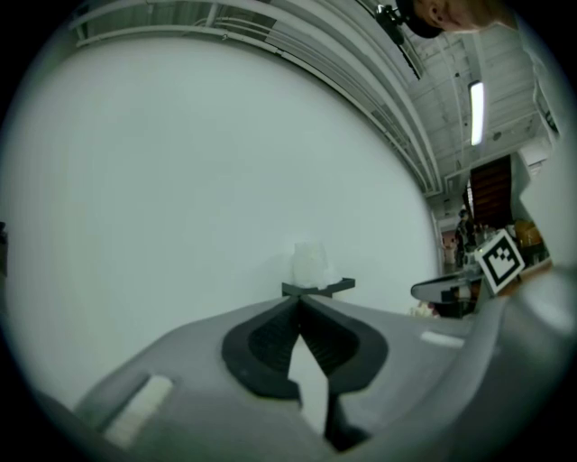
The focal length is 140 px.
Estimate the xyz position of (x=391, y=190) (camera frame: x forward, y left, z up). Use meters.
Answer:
(0.971, -0.835, 0.325)

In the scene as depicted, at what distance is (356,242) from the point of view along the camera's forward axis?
1.787 feet

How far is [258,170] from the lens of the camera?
362mm

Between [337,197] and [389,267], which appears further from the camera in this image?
[389,267]

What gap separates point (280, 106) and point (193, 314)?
2.620 feet

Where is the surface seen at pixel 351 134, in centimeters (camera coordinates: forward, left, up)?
(80.2, -41.6, 66.9)

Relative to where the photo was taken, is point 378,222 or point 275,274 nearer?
point 275,274

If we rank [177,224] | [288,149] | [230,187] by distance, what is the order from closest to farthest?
[177,224] → [230,187] → [288,149]

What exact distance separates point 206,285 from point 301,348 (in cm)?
33.1

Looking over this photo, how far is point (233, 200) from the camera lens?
31.2 cm

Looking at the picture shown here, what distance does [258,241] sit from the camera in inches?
12.91

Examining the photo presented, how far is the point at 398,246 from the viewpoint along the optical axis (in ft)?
2.690

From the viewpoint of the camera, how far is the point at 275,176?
38.9cm

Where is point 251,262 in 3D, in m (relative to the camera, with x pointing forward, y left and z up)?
(0.310, 0.095, -0.077)

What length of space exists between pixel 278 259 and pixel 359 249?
1.256 feet

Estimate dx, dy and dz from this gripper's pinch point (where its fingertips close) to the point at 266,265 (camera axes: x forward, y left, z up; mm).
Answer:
(216, 72, -36)

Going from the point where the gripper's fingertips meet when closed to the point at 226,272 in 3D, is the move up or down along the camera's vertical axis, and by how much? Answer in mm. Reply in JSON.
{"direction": "down", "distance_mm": 41}

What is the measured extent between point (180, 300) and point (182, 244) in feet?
0.387

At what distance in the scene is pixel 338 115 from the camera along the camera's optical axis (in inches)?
31.71

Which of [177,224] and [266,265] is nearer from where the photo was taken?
[177,224]

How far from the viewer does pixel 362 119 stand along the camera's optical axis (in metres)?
1.163

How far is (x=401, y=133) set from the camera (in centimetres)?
131.5

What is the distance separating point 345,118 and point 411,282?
4.854 ft

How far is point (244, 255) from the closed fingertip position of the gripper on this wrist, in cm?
22.8

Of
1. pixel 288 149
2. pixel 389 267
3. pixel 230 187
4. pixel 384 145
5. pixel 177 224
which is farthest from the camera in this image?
pixel 384 145

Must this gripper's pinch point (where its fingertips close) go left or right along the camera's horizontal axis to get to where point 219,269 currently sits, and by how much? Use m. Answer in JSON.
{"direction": "left", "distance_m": 0.167}

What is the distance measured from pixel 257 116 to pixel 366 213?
25.37 inches
